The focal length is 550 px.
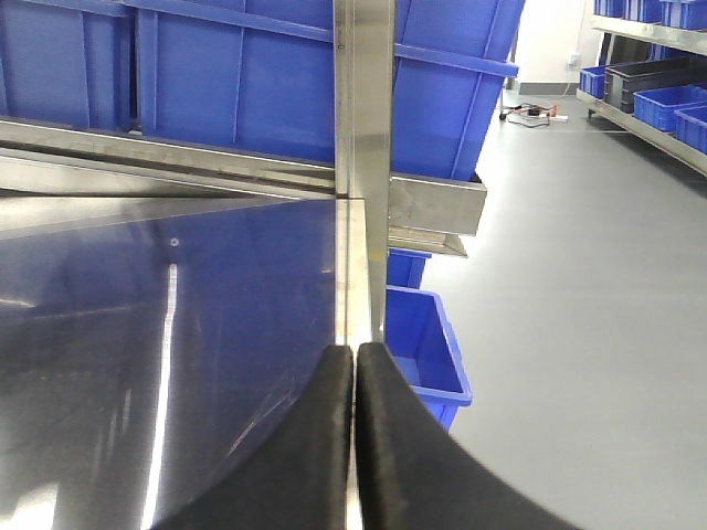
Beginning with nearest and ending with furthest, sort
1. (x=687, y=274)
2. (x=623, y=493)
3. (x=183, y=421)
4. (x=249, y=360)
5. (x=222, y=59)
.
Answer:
(x=183, y=421) → (x=249, y=360) → (x=222, y=59) → (x=623, y=493) → (x=687, y=274)

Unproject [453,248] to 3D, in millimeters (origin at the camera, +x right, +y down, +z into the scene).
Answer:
(141, 2, 775)

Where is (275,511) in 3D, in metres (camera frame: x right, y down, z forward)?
(-0.009, 0.029, 0.060)

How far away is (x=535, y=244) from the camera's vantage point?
2.365 metres

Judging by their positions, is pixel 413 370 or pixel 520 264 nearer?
pixel 413 370

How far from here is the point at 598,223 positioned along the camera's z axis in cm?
256.0

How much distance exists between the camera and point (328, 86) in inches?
26.78

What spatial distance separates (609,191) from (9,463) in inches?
120.99

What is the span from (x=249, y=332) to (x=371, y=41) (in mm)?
342

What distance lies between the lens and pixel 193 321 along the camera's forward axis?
0.400 m

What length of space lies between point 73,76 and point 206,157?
7.40 inches

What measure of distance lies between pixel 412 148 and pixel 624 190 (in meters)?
2.596

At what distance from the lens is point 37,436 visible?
29.6cm

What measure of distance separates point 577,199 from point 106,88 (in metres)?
2.594

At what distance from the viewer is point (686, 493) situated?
121.1 cm

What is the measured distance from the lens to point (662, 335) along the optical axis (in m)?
1.759

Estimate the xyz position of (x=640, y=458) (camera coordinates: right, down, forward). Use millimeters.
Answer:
(675, 499, 1302)

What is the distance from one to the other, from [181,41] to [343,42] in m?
0.214

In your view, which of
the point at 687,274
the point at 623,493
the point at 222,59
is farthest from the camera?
the point at 687,274

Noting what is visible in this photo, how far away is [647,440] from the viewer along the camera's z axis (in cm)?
135.6

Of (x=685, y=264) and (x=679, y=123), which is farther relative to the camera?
(x=679, y=123)

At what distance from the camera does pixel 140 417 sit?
0.310 m

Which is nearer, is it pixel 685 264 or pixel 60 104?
pixel 60 104
